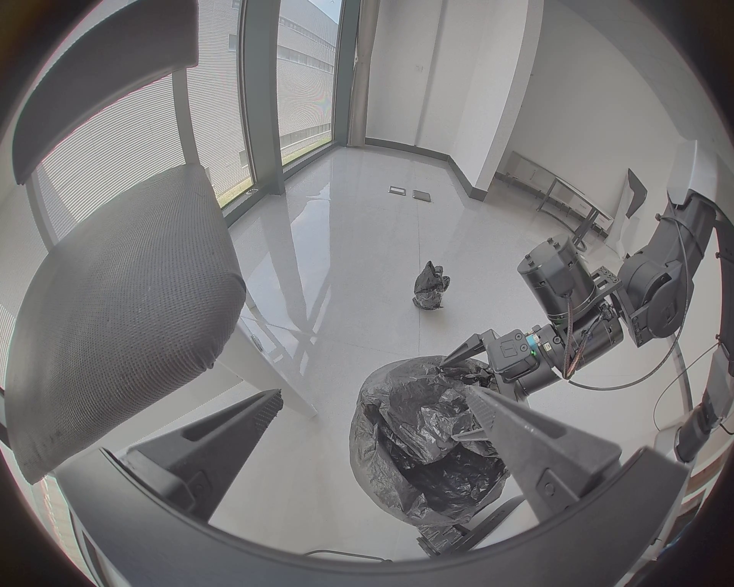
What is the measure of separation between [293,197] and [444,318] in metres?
1.025

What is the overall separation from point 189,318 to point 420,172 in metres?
1.997

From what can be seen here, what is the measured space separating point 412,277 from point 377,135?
7.694ft

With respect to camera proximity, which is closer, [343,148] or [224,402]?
[224,402]

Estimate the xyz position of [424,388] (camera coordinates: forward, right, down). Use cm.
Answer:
(23.4, 7.3, 12.0)

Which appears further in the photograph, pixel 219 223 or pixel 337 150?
pixel 337 150

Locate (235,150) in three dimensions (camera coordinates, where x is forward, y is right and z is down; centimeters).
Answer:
(75.1, -68.0, -73.9)

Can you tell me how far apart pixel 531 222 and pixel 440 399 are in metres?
1.900

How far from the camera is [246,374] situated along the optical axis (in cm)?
12.6

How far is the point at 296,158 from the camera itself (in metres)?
1.351

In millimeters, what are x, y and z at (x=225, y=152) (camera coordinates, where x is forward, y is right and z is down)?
(693, -690, -688)

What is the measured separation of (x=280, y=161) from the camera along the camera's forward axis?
0.917 metres

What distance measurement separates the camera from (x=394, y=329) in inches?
22.90

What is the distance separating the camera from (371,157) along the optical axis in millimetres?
1736

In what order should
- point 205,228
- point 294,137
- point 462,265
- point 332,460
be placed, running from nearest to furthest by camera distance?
1. point 205,228
2. point 332,460
3. point 462,265
4. point 294,137

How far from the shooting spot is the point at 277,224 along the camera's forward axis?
2.785ft

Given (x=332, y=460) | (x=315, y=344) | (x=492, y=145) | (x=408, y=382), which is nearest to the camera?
(x=408, y=382)

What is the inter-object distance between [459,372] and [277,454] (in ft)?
1.381

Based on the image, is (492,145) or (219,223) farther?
(492,145)

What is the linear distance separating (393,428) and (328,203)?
1078 millimetres

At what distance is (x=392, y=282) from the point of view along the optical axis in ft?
2.293

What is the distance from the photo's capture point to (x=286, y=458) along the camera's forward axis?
338 mm

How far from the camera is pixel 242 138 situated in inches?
29.88
